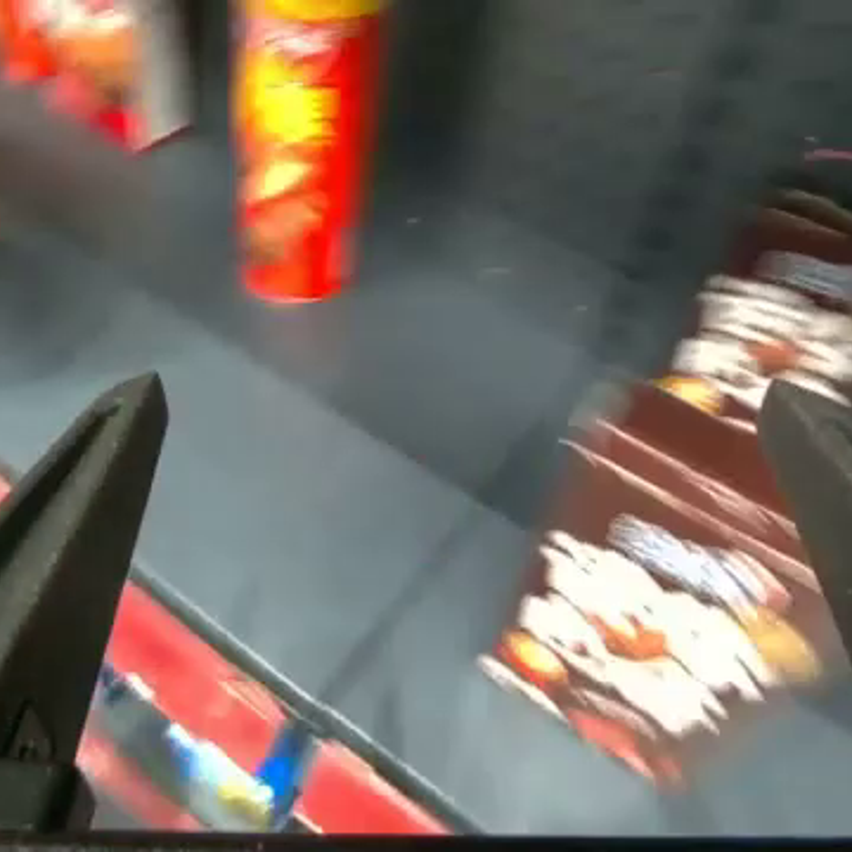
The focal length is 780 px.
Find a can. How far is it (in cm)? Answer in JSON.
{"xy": [308, 50], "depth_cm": 36.8}
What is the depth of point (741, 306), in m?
0.367
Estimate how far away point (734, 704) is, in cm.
25.5
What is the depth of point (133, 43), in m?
0.513
